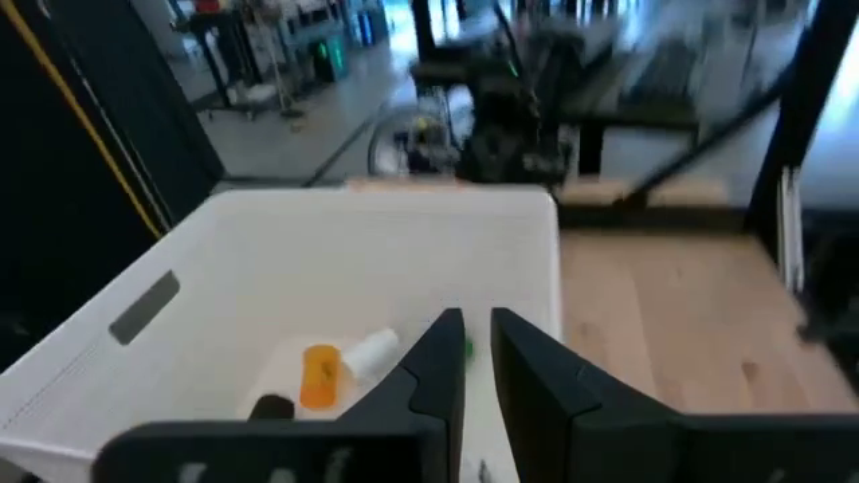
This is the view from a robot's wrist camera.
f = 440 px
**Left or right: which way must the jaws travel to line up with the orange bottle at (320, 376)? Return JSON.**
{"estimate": "left"}

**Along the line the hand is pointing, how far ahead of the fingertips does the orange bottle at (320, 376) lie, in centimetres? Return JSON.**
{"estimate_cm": 33.3}

